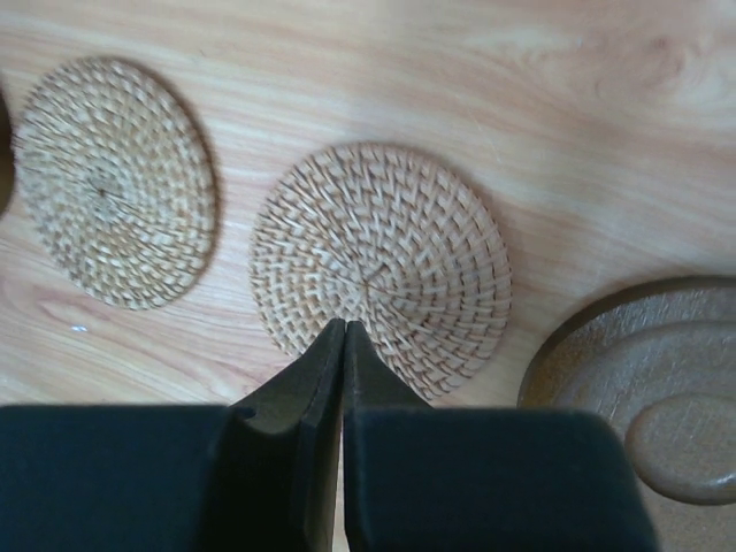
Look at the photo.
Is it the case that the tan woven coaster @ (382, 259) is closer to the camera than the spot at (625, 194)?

Nope.

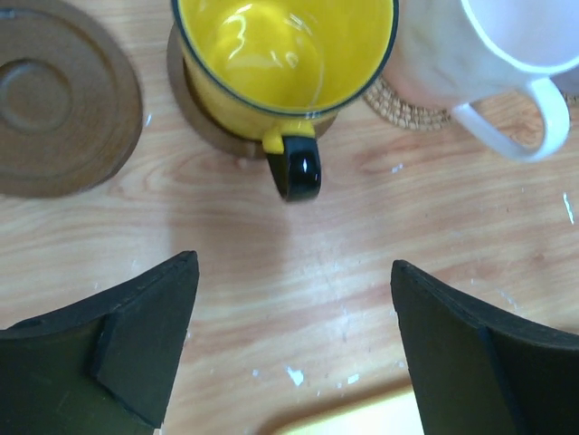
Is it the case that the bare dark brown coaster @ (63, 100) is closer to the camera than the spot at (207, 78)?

Nope.

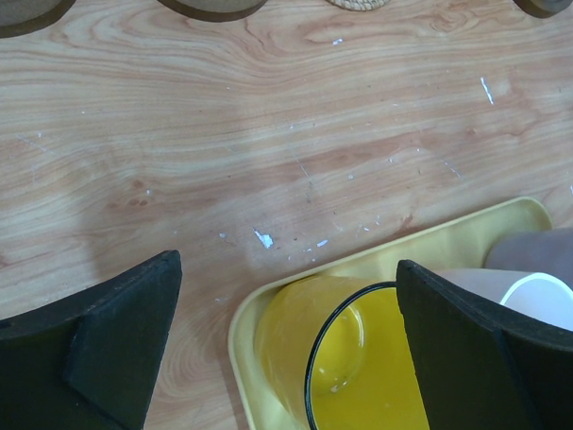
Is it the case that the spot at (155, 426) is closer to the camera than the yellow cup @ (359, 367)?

Yep.

